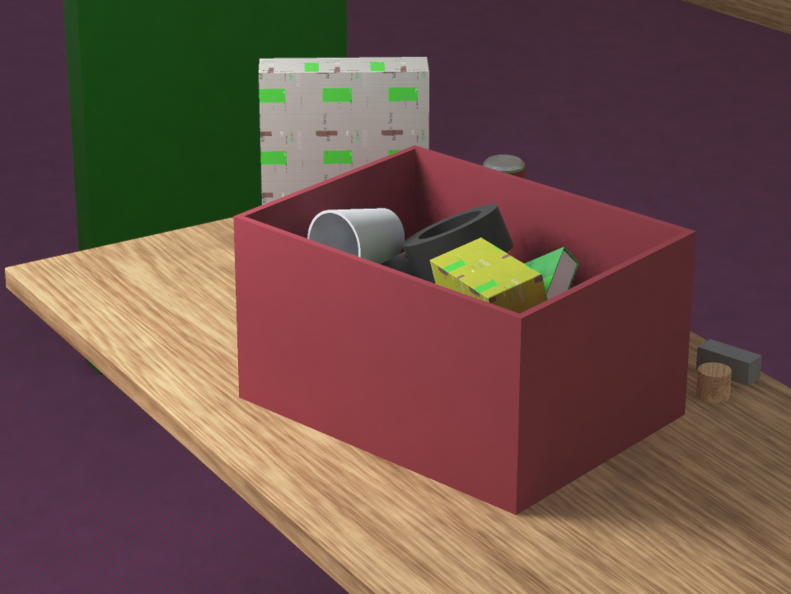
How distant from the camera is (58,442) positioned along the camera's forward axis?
406.7 cm

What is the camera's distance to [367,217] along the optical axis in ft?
7.977

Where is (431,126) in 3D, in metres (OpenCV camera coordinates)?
(0.091, -0.434, 5.637)

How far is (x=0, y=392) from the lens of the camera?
13.961 ft

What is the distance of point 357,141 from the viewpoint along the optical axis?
8.633 ft

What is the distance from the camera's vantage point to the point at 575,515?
2.250 meters

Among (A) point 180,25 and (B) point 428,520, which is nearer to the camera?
(B) point 428,520

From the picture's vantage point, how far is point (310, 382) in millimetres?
2402

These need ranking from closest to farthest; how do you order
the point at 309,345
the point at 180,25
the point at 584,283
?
1. the point at 584,283
2. the point at 309,345
3. the point at 180,25

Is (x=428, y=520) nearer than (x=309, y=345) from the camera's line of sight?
Yes

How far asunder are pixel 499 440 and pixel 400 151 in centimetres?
48.5

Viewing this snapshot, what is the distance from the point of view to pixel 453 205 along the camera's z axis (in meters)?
2.583

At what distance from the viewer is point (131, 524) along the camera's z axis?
12.449 feet

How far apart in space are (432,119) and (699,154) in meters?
0.706

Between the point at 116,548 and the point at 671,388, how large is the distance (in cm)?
155.0

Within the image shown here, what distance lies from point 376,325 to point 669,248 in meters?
0.321

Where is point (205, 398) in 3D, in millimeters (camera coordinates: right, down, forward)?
(-214, 114, 2491)
